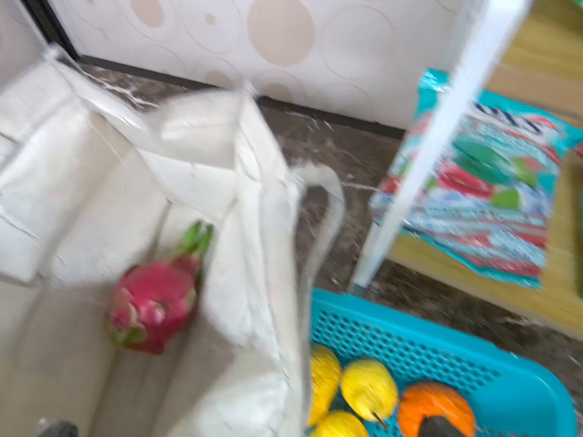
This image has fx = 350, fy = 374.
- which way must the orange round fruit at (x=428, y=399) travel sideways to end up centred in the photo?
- left
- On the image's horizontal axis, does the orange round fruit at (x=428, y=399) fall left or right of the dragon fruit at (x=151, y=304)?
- right
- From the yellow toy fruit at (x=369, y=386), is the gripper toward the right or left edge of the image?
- left
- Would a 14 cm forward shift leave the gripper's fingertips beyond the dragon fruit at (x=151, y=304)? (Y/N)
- N
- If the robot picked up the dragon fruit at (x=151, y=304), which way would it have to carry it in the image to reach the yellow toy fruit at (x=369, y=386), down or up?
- down
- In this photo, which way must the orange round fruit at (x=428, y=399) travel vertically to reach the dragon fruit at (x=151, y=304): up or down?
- up
